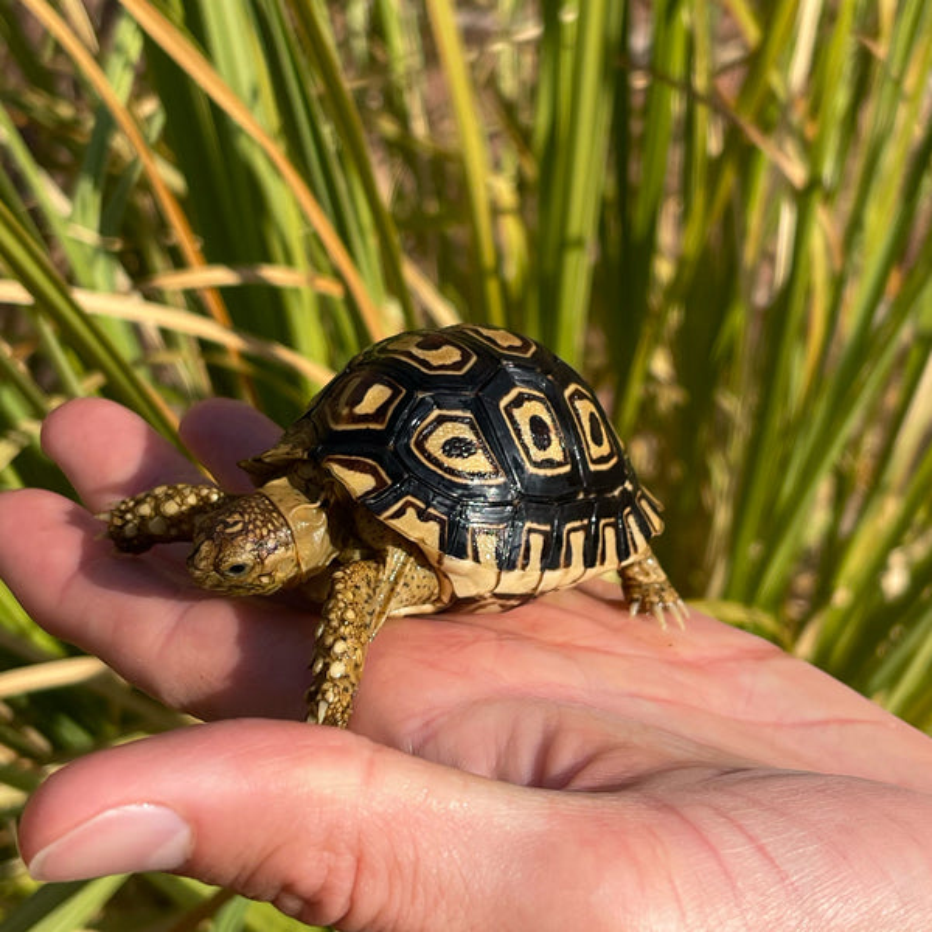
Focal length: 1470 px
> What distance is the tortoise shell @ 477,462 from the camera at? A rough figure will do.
Its depth is about 19 cm.
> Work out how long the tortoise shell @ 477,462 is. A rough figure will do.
My estimate is 5 cm.
